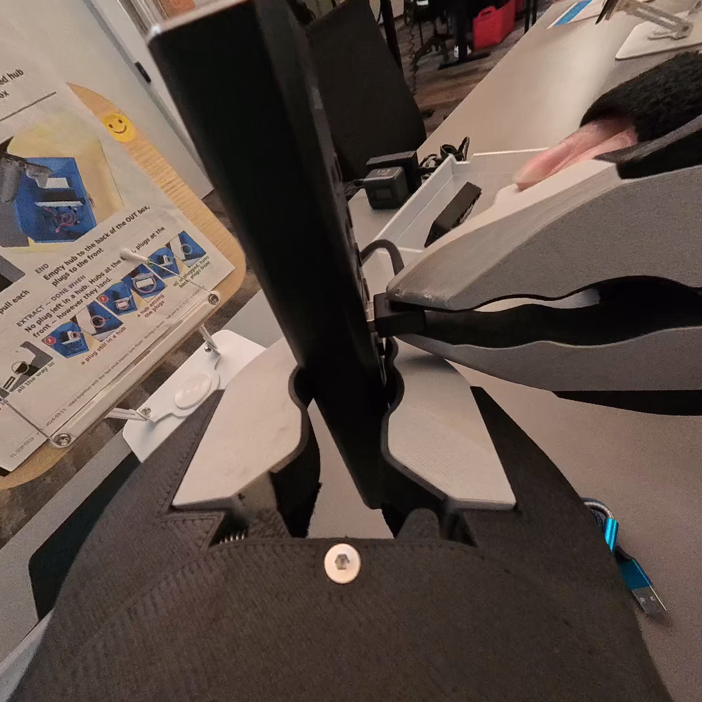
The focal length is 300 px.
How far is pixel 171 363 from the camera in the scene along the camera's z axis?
1.81 metres

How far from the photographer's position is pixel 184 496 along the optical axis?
0.06 meters

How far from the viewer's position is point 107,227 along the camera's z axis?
299mm

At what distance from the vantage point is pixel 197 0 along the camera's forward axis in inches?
136.96

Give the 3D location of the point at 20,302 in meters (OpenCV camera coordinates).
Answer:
(-0.290, -0.043, 0.268)

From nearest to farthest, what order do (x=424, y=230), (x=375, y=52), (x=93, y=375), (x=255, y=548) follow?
(x=255, y=548) < (x=93, y=375) < (x=424, y=230) < (x=375, y=52)

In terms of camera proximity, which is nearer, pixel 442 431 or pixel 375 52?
pixel 442 431

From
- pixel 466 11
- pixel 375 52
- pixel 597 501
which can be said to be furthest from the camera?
pixel 466 11

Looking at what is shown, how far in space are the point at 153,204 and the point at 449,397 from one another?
1.210 feet

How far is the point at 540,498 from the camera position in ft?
0.21

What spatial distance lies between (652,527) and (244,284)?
2.17 m

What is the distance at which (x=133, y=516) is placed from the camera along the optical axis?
0.06m

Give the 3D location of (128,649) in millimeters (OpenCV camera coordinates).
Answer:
(-30, 41, 41)

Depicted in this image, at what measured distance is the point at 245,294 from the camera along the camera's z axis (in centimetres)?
200.5

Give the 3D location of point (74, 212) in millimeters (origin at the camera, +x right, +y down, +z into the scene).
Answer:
(-257, -128, 283)

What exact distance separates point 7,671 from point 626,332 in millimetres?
408

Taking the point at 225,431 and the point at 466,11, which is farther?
the point at 466,11

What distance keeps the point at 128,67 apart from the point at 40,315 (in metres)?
4.17

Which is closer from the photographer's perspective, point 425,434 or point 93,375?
point 425,434

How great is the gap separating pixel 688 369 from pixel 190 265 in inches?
15.27

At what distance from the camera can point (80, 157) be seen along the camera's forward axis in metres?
0.28

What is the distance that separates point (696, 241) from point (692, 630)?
26.6cm

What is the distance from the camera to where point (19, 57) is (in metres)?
0.25
